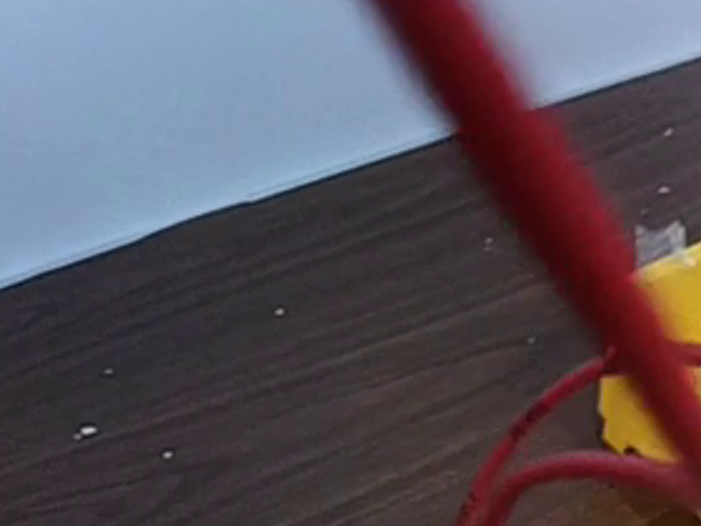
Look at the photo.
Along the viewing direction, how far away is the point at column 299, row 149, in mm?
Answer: 655 millimeters.
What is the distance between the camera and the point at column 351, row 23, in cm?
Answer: 61.9 centimeters.
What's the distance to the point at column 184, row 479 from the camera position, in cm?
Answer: 42.0 centimeters.
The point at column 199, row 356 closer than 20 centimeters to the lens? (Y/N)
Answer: N.
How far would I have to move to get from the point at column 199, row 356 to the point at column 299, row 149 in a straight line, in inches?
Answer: 8.7 inches.
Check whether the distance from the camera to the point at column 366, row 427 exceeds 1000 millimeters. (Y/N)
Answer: N.
